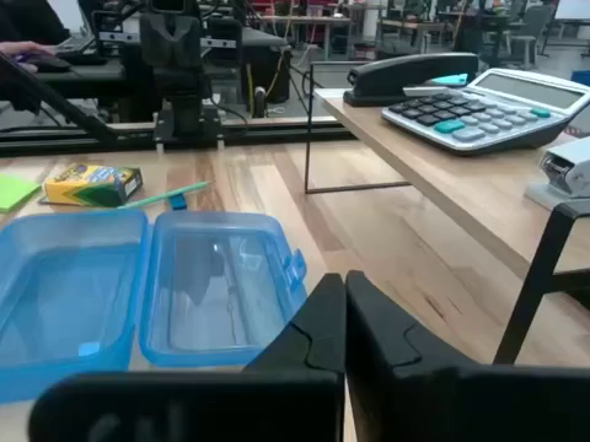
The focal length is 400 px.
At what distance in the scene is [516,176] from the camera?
27.0 cm

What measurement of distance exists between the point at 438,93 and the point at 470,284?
7.76 inches

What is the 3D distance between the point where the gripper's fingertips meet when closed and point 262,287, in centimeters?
29.1

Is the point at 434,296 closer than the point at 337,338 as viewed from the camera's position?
No

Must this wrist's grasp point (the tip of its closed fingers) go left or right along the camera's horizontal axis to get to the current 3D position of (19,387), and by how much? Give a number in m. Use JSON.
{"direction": "left", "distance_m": 0.194}

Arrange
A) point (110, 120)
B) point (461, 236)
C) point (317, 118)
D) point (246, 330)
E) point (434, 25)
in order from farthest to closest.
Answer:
point (434, 25) → point (110, 120) → point (317, 118) → point (461, 236) → point (246, 330)

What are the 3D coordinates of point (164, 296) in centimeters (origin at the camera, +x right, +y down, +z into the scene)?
(-11.9, 6.9, 36.4)

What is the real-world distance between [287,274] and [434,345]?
34.1 cm

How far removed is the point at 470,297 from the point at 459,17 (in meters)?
4.445

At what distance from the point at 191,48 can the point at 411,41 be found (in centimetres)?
454.9

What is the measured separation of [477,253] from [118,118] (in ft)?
3.020

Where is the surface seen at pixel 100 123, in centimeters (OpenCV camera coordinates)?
(-33.9, -17.0, 69.5)

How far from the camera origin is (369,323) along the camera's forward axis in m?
0.074

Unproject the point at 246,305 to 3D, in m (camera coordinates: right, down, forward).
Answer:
(-0.045, 0.078, 0.370)

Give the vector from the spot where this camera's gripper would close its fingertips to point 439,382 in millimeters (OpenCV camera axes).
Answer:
(5, -1, -64)

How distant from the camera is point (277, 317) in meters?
0.356

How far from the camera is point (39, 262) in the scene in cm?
41.6

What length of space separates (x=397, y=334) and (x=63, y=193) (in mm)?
554

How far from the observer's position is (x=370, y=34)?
15.814 ft

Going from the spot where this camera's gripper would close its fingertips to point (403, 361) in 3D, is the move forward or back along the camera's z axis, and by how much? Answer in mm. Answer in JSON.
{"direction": "back", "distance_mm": 48}

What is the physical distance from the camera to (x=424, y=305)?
14.88 inches

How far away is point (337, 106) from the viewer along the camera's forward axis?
0.448 m

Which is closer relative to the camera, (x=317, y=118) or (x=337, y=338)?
(x=337, y=338)

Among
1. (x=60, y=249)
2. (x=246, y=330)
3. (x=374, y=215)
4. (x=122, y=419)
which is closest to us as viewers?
(x=122, y=419)

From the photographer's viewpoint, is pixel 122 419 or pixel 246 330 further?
pixel 246 330

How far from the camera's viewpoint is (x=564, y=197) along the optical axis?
23.0 cm

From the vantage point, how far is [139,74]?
1.020 metres
